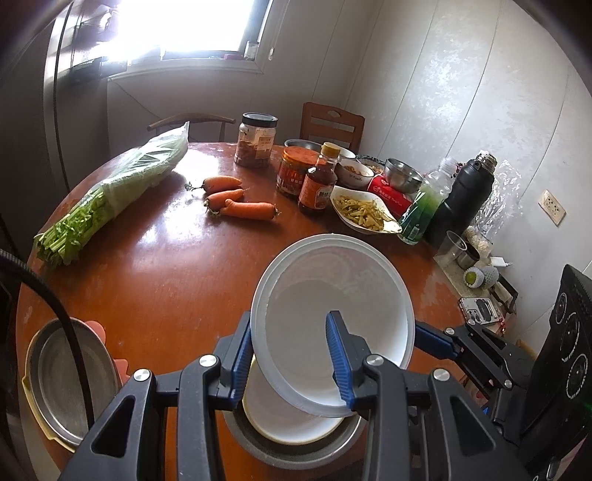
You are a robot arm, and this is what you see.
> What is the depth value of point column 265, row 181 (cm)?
53
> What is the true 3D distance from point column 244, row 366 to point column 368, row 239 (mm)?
427
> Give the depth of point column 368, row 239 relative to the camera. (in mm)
462
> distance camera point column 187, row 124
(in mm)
458
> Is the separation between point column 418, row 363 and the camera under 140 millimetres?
No.
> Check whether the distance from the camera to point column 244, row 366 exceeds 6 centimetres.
Yes.
